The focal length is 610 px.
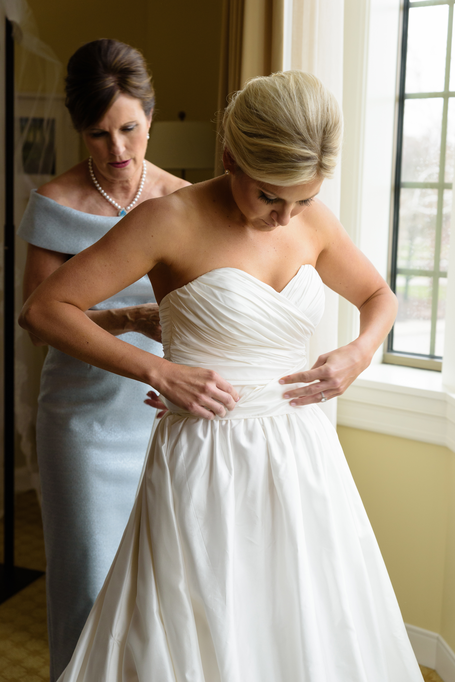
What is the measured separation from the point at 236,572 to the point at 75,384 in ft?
3.28

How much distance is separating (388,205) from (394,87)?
1.52ft

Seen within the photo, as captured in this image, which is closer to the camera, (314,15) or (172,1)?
(314,15)

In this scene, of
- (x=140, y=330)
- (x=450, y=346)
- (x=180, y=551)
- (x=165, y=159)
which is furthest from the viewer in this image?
(x=165, y=159)

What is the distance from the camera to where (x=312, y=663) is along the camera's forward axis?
125 cm

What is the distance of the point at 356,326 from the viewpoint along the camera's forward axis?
238cm

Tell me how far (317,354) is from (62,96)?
2147 millimetres

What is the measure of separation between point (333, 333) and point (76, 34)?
260 centimetres

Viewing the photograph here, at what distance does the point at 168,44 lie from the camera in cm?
338

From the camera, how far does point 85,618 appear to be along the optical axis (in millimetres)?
2057

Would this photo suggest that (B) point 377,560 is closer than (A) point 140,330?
Yes

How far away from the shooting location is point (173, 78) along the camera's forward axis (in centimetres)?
339

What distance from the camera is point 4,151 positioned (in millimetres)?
3064

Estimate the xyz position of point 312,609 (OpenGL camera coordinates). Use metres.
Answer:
(0.18, -0.56, -1.28)

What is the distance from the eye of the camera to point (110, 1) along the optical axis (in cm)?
351

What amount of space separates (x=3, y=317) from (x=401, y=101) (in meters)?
2.11

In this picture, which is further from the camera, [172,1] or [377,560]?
[172,1]

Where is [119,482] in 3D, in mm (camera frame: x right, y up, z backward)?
(-375, -490, -2115)

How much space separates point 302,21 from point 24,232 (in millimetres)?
1171

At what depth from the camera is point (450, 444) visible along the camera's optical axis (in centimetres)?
212

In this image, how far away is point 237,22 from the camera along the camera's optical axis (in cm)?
227

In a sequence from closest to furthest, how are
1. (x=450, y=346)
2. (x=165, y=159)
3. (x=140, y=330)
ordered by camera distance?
(x=140, y=330)
(x=450, y=346)
(x=165, y=159)

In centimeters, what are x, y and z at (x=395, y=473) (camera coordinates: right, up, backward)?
(64, -50, -232)
